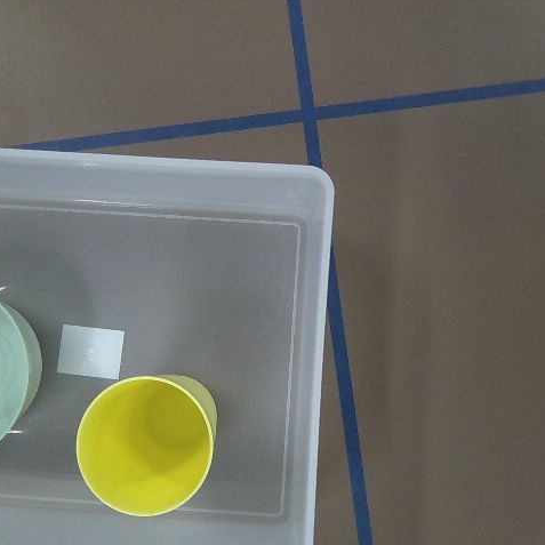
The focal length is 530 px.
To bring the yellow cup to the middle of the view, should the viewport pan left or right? left
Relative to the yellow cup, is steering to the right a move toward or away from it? away from
